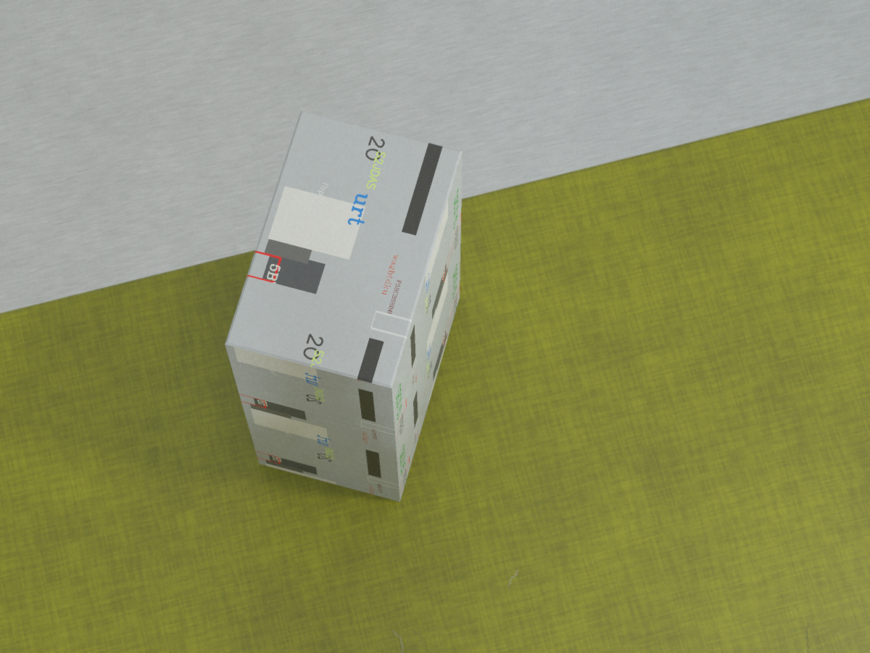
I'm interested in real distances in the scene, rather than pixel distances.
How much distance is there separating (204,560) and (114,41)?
119.0cm

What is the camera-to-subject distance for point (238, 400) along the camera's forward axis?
3.081 ft

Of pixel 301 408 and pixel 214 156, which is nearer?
pixel 301 408

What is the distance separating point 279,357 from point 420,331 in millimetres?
65

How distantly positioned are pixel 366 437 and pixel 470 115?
3.903 ft

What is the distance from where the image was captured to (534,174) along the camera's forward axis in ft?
6.539

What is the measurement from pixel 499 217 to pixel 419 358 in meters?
0.136

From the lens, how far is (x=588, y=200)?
0.968 metres

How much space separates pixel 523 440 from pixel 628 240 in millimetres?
99

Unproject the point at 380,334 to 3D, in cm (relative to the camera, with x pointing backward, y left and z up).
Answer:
(-78.4, 1.9, -0.3)

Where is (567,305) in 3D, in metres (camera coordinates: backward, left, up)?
(-0.952, -0.056, 0.009)

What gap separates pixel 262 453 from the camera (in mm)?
912

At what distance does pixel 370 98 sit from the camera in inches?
79.44

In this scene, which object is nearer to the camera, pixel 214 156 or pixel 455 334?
pixel 455 334

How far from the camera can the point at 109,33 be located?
6.691 ft

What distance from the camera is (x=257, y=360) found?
0.791 metres

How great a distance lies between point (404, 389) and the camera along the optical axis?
824 millimetres

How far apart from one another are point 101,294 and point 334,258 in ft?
0.635

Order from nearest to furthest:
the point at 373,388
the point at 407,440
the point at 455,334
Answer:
the point at 373,388
the point at 407,440
the point at 455,334

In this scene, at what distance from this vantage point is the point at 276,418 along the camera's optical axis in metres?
0.855

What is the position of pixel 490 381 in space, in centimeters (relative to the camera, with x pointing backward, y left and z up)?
(-94.1, -2.3, -2.3)

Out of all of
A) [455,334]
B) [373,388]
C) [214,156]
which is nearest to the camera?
[373,388]
